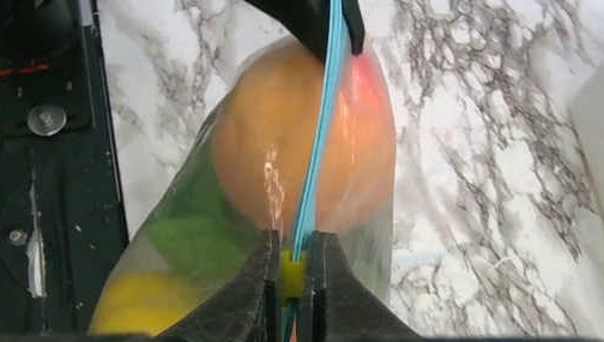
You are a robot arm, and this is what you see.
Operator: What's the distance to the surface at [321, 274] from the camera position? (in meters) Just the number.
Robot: 0.107
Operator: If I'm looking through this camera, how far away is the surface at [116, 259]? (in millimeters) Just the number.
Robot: 407
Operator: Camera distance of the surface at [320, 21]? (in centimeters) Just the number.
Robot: 16.1
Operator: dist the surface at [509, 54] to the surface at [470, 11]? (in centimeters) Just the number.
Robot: 6.5
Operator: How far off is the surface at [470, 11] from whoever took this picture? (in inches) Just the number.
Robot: 22.2
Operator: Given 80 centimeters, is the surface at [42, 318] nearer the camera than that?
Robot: yep
